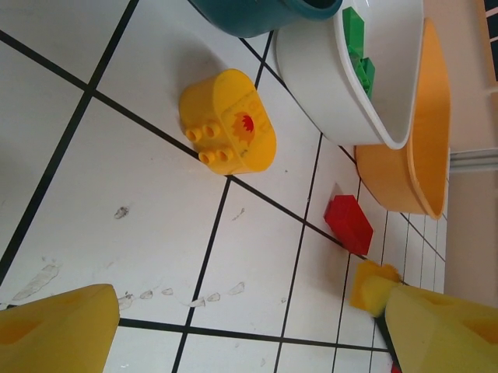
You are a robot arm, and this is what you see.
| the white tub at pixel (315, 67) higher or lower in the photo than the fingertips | higher |
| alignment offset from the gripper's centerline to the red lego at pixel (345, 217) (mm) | right 89, down 81 |
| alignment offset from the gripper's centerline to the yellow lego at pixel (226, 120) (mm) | left 14, up 30 |
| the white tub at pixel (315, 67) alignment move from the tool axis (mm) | right 48, up 51 |
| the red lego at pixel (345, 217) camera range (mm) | 289 |
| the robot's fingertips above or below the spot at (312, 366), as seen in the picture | above |
